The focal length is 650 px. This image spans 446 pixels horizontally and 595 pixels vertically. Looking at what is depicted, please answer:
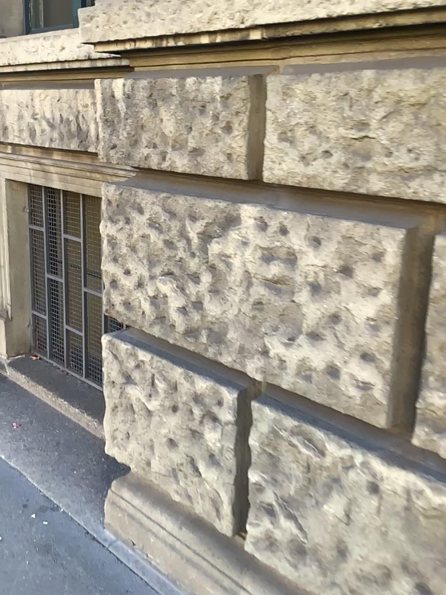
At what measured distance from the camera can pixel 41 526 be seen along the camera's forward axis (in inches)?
92.8

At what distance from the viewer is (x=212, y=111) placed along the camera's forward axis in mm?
1643

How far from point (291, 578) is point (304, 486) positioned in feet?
0.95

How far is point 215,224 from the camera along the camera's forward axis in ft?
5.56

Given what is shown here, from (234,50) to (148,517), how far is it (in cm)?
151

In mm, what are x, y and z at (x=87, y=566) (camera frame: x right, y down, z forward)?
(-447, 885, 2169)

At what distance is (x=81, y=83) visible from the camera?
2598 millimetres

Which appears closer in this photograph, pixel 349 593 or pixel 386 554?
pixel 386 554

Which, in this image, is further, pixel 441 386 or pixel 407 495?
pixel 407 495

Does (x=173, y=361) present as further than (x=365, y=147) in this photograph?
Yes

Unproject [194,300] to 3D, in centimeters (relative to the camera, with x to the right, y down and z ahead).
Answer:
(-8, 1, 181)

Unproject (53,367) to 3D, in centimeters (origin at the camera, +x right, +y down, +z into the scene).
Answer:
(-92, 38, 353)

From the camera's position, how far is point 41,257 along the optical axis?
3461 mm

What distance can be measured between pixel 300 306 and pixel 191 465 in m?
0.73

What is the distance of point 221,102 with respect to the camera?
1.62 meters

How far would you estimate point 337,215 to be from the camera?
1.45m

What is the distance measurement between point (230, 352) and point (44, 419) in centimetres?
169

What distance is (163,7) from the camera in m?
1.66

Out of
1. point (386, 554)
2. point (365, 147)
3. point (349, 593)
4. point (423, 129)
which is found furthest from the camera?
point (349, 593)

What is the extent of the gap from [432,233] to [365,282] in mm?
171

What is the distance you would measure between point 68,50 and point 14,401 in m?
1.75

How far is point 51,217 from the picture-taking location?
335 centimetres

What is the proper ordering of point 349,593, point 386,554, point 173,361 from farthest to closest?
point 173,361
point 349,593
point 386,554
